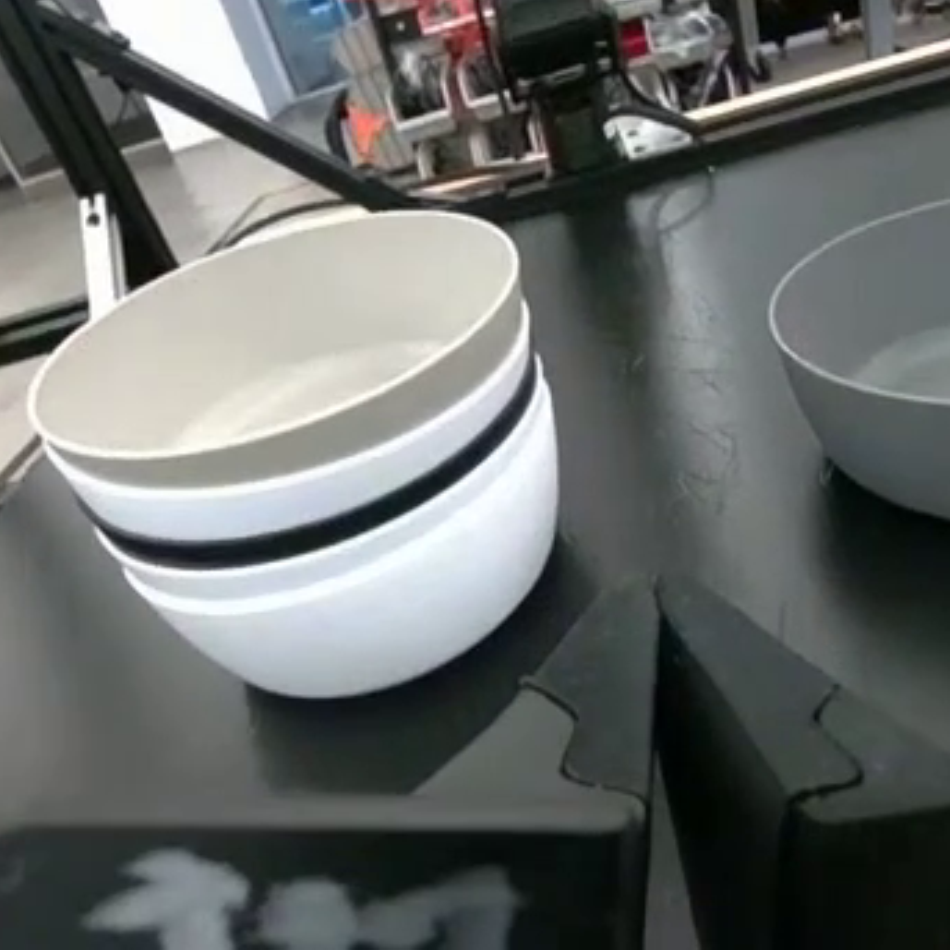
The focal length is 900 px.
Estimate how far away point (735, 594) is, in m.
0.295
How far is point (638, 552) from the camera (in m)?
0.325
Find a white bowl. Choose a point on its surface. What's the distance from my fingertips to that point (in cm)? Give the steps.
Where the fingertips would meet: pixel (647, 608), depth ≈ 10.9 cm
White bowl: pixel (330, 621), depth ≈ 26.3 cm
Forward = object depth - fingertip depth = 26.3 - 10.9 = 15.4 cm
Right of the fingertips ≈ -7.8 cm
Down from the fingertips ≈ 3.0 cm
Distance = √(forward² + right² + down²) = √(15.4² + (-7.8)² + 3.0²) = 17.5 cm
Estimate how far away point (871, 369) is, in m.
0.365
